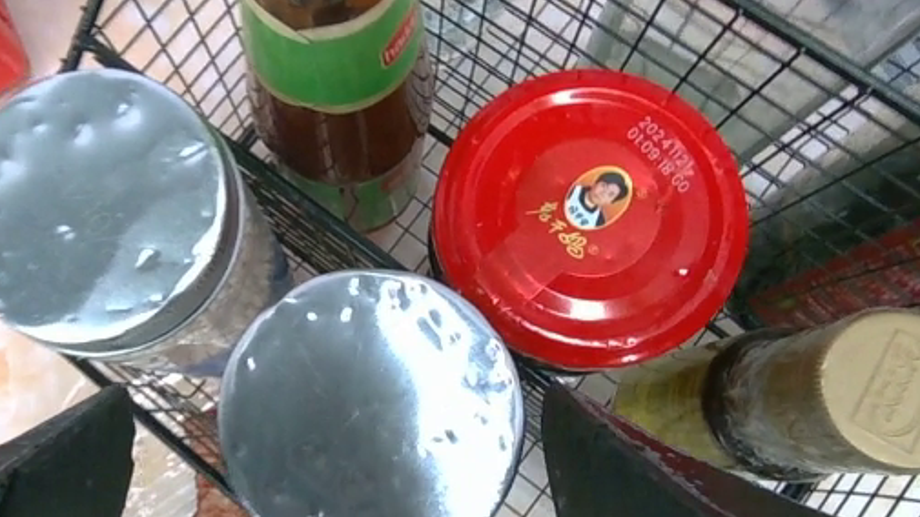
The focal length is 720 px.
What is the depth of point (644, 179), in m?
0.149
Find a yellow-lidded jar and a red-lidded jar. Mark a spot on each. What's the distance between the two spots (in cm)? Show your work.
Yellow-lidded jar: pixel (332, 24), depth ≈ 13.4 cm
Red-lidded jar: pixel (591, 212), depth ≈ 14.9 cm
Gap in the image plane ≈ 6.3 cm
Depth gap = 14.9 - 13.4 = 1.5 cm
Total distance = √(gap in the image plane² + depth gap²) = √(6.3² + 1.5²) = 6.5 cm
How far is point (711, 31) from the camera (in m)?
0.139
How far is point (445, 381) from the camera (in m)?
0.119
